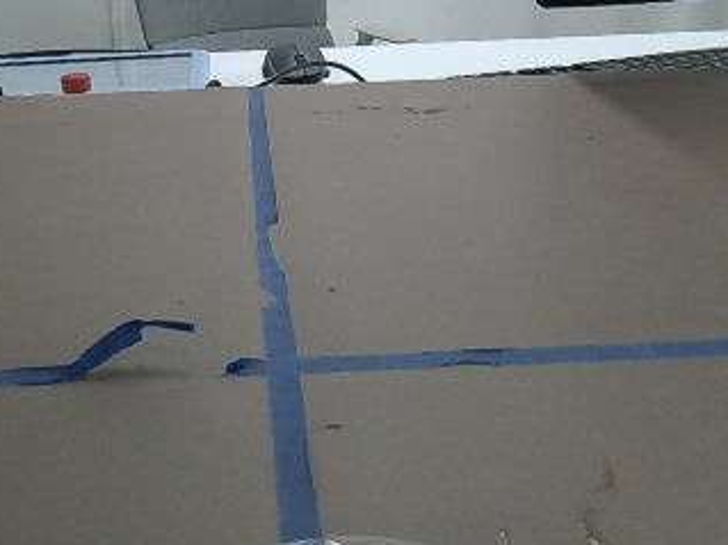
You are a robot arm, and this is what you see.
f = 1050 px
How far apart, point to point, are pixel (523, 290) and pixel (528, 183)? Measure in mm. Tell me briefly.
Around 128 millimeters, point to point.
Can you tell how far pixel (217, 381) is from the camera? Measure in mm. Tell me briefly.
Its depth is about 321 millimeters.
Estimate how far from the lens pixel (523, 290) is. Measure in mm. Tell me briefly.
Depth: 388 millimeters.
